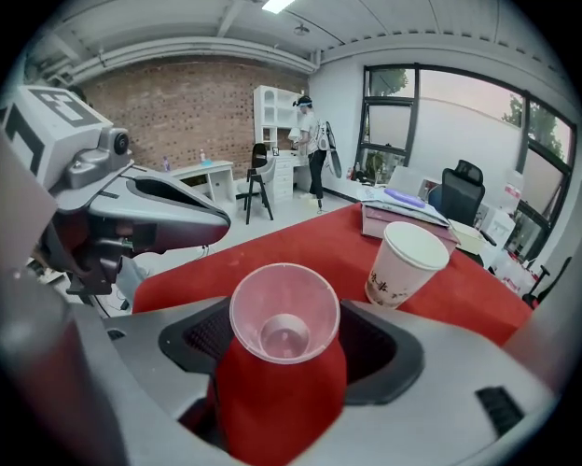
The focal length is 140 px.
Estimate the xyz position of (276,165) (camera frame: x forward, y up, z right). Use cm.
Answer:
(204.5, 103.8, -22.1)

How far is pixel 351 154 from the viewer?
7.447 ft

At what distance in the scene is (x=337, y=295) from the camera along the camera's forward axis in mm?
164

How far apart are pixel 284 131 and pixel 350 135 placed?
3.958 feet

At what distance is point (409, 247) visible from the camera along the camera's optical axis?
0.105m

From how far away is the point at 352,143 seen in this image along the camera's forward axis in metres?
2.152

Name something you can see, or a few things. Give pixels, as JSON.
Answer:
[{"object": "small clear plastic cup", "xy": [284, 316]}]

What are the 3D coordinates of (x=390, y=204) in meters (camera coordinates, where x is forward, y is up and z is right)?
(0.264, 0.061, 0.213)

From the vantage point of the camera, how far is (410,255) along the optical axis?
0.098 m

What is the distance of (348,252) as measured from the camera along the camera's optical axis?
0.755ft

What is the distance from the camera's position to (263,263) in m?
0.204

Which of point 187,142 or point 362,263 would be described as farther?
point 187,142

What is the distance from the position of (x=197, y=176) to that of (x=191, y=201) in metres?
2.491

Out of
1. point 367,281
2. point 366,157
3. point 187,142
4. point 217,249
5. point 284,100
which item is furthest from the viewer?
point 366,157

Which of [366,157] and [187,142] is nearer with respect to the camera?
[187,142]

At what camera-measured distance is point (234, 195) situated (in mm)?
2036

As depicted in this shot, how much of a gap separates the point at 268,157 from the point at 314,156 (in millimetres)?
751

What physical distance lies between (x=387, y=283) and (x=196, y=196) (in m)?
0.205
